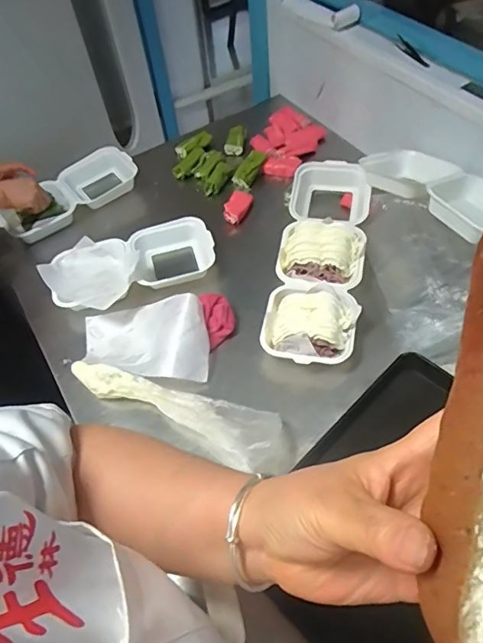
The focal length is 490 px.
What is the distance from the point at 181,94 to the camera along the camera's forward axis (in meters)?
1.761

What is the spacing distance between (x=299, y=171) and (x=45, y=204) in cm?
47.3

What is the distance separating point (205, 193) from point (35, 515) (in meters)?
0.799

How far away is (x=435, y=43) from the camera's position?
93.7 cm

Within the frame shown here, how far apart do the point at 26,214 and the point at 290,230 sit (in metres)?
0.485

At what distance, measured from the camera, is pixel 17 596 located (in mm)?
216

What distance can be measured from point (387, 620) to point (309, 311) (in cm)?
43.6

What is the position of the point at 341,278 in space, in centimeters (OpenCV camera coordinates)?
(16.5, -7.1, 80.7)

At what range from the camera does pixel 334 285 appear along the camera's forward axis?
79.7 centimetres

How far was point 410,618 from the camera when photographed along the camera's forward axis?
2.092 feet

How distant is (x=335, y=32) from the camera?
3.086ft

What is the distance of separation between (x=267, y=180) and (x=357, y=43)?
0.321 metres

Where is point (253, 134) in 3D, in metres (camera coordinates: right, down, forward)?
(0.025, -0.399, 1.041)

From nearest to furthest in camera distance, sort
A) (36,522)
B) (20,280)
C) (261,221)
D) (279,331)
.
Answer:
(36,522), (279,331), (20,280), (261,221)

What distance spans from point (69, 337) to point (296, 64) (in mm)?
735

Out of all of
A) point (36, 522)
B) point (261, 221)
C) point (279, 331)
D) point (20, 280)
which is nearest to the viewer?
point (36, 522)

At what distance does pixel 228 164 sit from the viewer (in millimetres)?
995

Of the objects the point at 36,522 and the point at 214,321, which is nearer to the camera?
the point at 36,522

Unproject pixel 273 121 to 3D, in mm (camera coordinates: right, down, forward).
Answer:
(68, -429, 1042)

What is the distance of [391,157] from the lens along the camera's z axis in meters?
0.878

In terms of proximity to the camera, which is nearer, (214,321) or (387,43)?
(214,321)

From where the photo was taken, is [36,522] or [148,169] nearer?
[36,522]

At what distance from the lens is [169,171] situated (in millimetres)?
982
